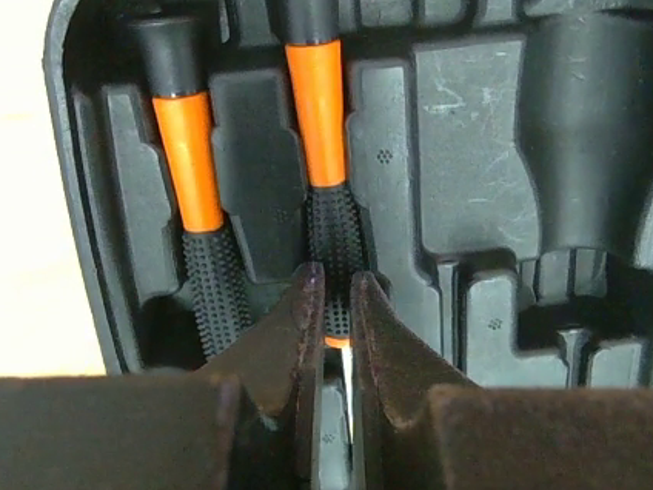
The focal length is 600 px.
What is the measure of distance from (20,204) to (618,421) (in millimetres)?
159

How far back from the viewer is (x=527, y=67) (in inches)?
5.23

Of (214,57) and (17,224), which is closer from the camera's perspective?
(214,57)

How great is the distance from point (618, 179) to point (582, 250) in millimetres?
23

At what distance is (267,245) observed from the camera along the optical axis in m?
0.139

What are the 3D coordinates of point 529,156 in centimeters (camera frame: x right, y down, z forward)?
(4.9, -2.1, 14.3)

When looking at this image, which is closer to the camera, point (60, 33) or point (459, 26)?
point (60, 33)

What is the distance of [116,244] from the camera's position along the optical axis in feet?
0.437

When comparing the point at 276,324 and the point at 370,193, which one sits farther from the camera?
the point at 370,193

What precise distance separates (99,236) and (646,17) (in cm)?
12.9

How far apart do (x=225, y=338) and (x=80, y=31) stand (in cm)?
7.6

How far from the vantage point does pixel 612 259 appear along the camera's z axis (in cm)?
15.8

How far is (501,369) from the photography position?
161 millimetres

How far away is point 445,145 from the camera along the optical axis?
136 mm

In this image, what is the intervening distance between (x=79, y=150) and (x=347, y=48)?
0.191ft

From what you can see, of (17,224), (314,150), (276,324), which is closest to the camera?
(276,324)

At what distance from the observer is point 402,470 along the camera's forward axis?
4.3 cm

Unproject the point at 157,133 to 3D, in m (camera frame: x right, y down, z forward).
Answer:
(-0.035, -0.024, 0.126)

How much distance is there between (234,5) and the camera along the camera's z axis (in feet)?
0.384

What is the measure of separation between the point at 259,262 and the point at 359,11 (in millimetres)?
61

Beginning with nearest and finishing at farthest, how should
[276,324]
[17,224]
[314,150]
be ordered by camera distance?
[276,324] < [314,150] < [17,224]

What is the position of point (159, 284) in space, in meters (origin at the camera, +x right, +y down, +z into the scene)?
(-0.039, 0.009, 0.142)

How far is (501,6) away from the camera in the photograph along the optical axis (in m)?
0.128
